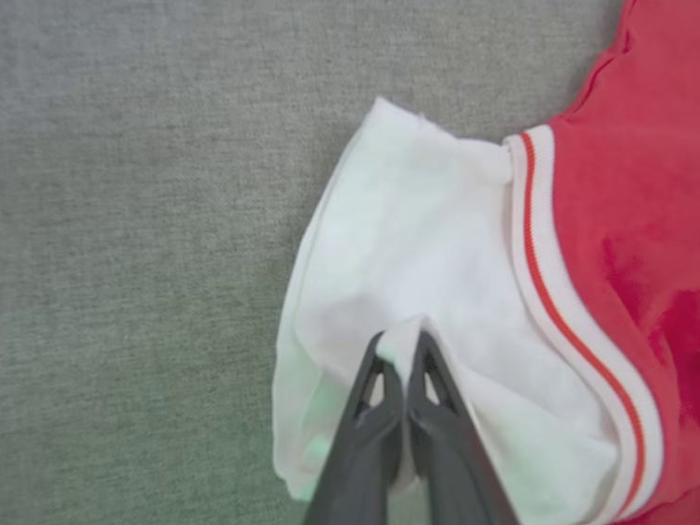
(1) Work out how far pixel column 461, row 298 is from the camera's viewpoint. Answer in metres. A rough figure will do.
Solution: 0.14 m
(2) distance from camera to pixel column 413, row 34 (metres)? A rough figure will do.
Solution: 0.17 m
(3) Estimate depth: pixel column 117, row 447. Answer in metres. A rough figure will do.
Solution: 0.14 m
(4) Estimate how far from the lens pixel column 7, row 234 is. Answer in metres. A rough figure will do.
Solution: 0.15 m
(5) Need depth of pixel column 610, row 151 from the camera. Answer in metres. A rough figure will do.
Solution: 0.16 m
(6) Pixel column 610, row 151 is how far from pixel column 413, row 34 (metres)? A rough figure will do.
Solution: 0.08 m
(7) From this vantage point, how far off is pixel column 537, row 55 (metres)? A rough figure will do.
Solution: 0.17 m
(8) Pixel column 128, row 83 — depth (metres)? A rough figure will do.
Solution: 0.16 m
